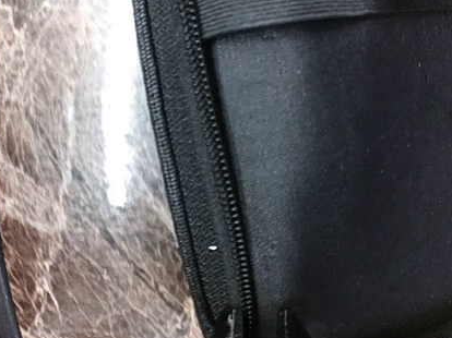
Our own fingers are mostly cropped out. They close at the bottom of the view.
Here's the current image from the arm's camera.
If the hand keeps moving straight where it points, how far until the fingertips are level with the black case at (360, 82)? Approx. 2.3 centimetres
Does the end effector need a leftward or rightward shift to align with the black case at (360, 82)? Right
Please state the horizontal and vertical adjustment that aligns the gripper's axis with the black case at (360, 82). Right: 2.4 centimetres; up: 6.2 centimetres
